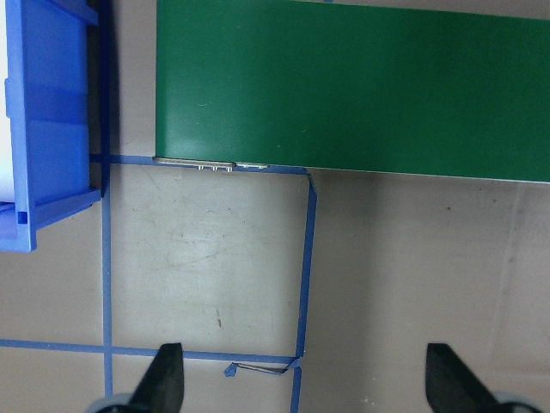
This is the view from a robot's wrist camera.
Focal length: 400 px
The gripper's vertical error to the blue bin at pixel (x=46, y=83), expressed in its own frame, is 5.7 inches up.
Along the gripper's pointing direction, the blue bin at pixel (x=46, y=83) lies ahead of the fingertips by 8.3 inches.
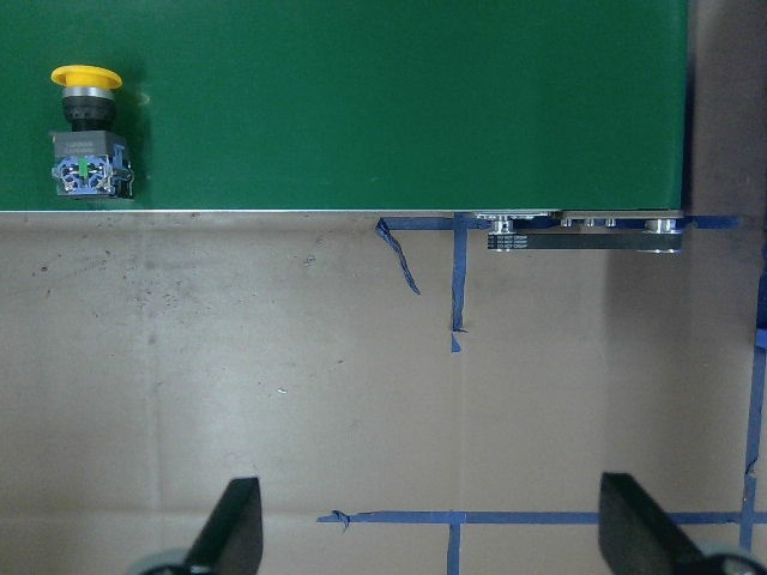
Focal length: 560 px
The gripper's vertical error to the yellow button at pixel (x=94, y=77), expressed in its own frame, is 6.6 inches up.
Along the gripper's pointing direction, the yellow button at pixel (x=94, y=77) lies ahead of the fingertips by 8.0 inches.
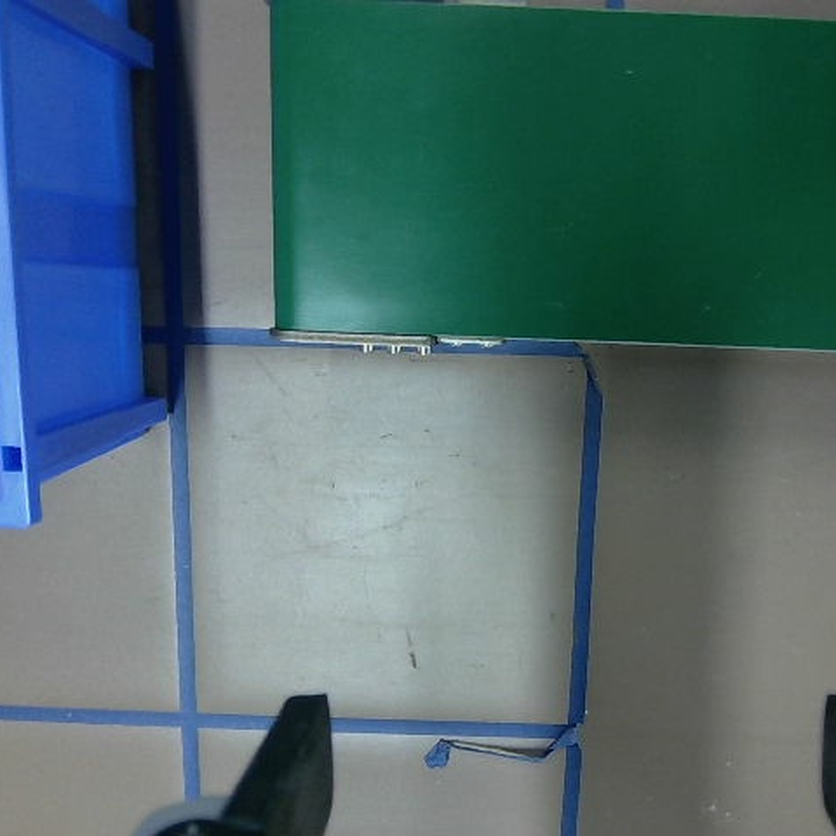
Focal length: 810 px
The gripper's vertical error to the blue bin at pixel (x=54, y=61), expressed in its own frame, is 7.6 inches up.
Along the gripper's pointing direction, the blue bin at pixel (x=54, y=61) lies ahead of the fingertips by 8.5 inches.
